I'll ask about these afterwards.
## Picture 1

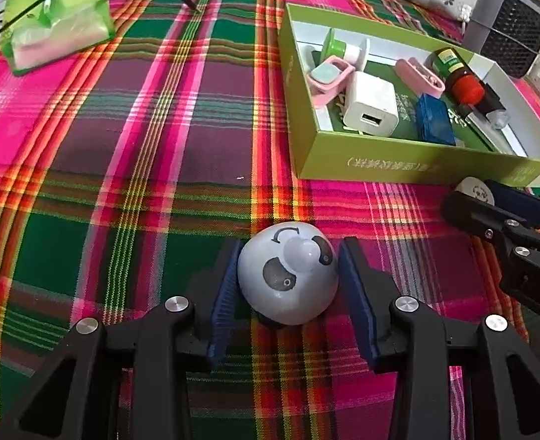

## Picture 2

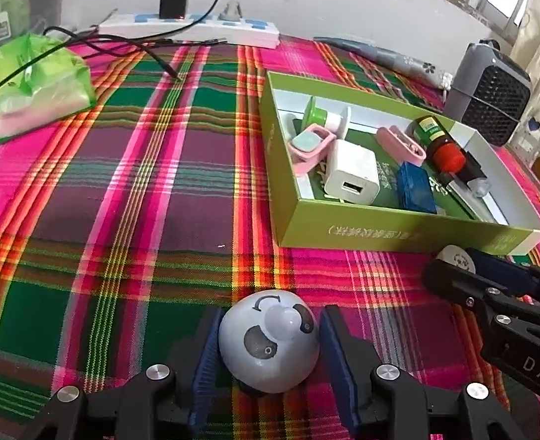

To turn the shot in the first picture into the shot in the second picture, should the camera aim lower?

no

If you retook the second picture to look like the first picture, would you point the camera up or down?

down

